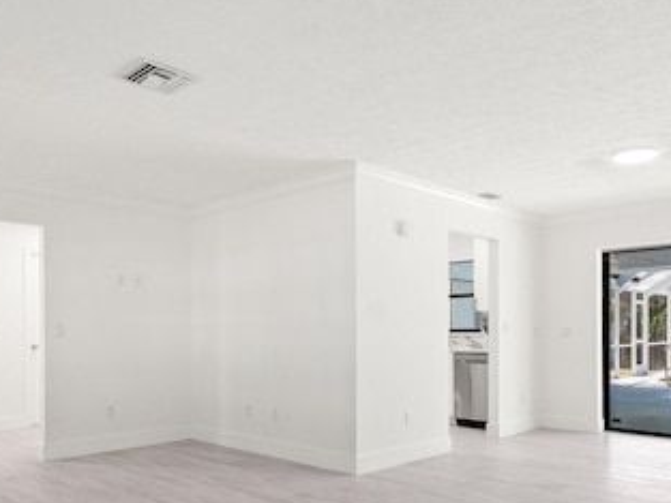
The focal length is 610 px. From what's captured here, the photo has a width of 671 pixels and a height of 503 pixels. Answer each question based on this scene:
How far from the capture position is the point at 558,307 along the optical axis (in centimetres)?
712

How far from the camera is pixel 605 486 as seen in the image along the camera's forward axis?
4250 mm

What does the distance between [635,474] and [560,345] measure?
251cm

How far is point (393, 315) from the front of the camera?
206 inches

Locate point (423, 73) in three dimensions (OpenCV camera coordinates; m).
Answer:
(0.46, -0.91, 3.28)

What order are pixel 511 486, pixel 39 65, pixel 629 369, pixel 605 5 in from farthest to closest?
1. pixel 629 369
2. pixel 511 486
3. pixel 39 65
4. pixel 605 5

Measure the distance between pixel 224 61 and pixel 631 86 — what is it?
2.17m

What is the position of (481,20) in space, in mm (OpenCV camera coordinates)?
(628, -975, 2725)

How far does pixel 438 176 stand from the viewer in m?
5.40

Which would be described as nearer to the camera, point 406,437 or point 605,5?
point 605,5

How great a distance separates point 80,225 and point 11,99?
250 centimetres

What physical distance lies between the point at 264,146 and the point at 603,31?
2.42 meters

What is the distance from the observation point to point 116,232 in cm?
621

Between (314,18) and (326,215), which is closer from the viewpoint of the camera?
(314,18)

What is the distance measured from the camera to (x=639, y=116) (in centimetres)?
384

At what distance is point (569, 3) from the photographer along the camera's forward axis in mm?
2584

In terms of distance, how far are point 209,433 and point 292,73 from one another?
4.26 meters

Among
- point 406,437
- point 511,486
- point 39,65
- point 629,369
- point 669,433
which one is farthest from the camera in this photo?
point 629,369

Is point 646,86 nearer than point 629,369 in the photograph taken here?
Yes

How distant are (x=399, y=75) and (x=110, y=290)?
4.01m

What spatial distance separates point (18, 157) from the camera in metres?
4.81

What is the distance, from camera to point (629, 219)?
6668 mm

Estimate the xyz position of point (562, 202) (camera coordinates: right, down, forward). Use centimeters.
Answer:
(239, -49, 643)
